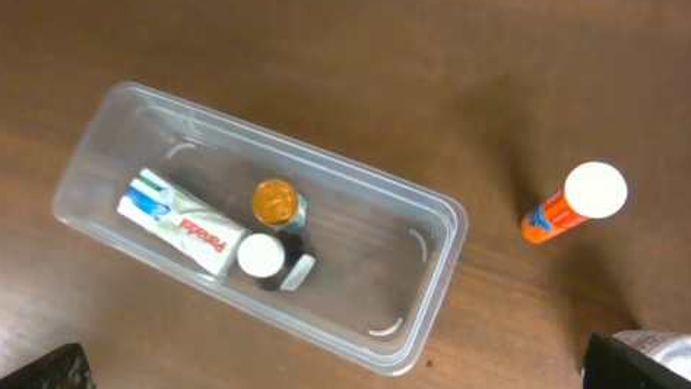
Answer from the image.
[request] What's the depth of the orange tube located at <570, 208> in this frame in cm?
[reply] 30.3cm.
[request] Which sits closer to the camera, the spot at pixel <240, 50> or the spot at pixel <395, 190>, in this frame?
[reply] The spot at pixel <395, 190>.
[request] Calculate the distance from the orange tube located at <570, 208> to the spot at pixel <240, 50>. (Unit: cm)
[reply] 36.8cm.
